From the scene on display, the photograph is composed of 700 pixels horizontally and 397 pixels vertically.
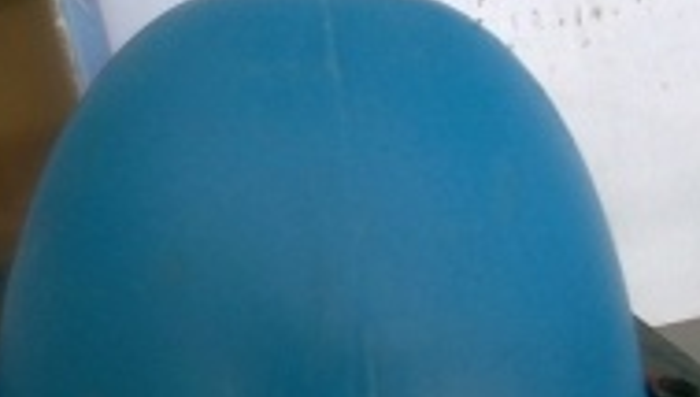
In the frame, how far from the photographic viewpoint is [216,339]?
6.4 cm

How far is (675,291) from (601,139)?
0.105m

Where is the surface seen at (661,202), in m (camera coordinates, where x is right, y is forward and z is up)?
(0.173, 0.500, -0.004)

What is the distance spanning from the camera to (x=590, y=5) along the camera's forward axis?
1.537 ft

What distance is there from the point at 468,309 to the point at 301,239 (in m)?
0.015

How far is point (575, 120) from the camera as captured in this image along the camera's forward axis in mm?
479

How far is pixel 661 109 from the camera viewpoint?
0.489 meters

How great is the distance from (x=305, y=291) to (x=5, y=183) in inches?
15.60

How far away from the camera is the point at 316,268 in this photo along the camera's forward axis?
68 millimetres

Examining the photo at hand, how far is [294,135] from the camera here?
0.242ft

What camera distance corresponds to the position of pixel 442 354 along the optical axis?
0.067m

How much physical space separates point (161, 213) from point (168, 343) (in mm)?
12

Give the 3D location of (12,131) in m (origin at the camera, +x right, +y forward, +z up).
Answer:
(-0.181, 0.413, 0.037)

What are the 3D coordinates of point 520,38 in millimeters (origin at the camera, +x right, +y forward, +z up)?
(88, 463, 84)

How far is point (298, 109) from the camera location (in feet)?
0.247

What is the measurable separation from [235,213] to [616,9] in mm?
441

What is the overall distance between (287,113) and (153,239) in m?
0.017

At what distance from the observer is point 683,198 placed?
1.647ft
